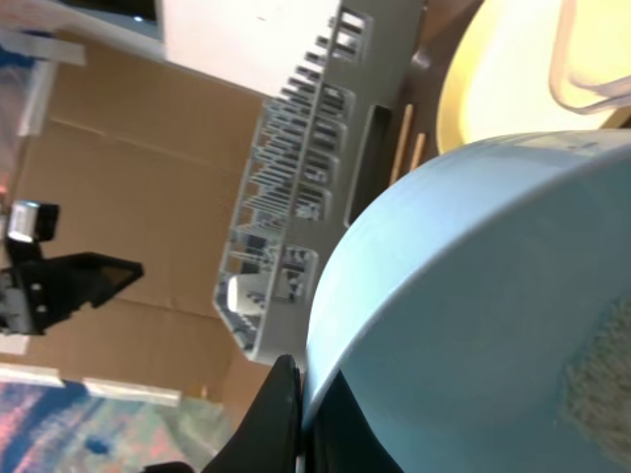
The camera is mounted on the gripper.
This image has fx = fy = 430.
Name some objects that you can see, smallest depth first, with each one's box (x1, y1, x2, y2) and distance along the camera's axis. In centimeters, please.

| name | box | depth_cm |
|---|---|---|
| gray dish rack | [214, 0, 423, 364] | 46.8 |
| brown cardboard sheet | [222, 347, 271, 426] | 89.5 |
| brown cardboard sheet | [18, 122, 238, 317] | 107.6 |
| brown cardboard sheet | [50, 38, 262, 173] | 107.7 |

